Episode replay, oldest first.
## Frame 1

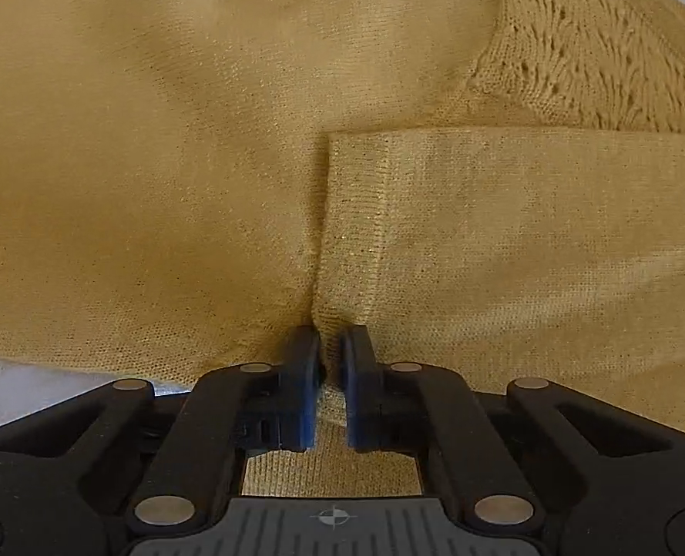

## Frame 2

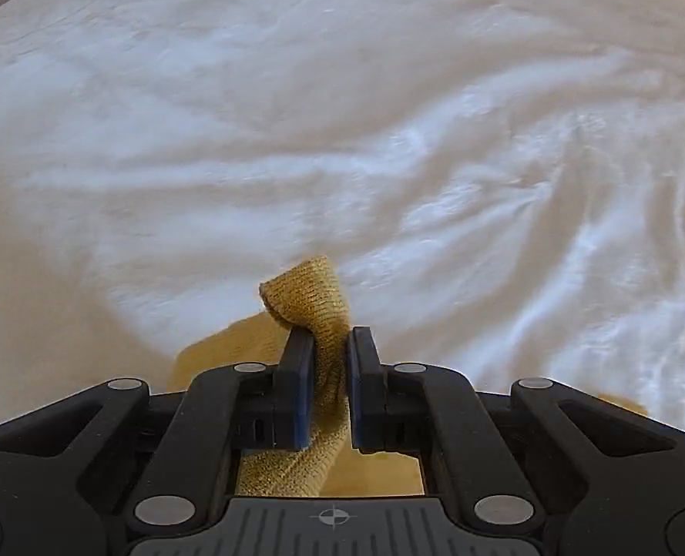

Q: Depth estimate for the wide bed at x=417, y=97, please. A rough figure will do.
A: 54 cm
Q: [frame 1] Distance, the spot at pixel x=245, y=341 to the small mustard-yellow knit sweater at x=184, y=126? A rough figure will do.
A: 6 cm
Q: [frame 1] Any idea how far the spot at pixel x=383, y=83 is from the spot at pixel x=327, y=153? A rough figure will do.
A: 3 cm
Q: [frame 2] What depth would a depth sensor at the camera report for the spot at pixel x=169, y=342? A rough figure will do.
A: 32 cm
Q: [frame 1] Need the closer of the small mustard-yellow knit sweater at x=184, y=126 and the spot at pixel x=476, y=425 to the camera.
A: the spot at pixel x=476, y=425
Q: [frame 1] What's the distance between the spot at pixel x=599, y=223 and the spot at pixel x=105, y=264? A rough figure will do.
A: 14 cm
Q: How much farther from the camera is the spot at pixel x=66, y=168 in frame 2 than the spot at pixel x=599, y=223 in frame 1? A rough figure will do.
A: 19 cm
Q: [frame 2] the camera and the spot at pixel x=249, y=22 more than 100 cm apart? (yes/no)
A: no
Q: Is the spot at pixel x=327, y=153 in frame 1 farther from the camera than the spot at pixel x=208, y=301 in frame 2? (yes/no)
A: no
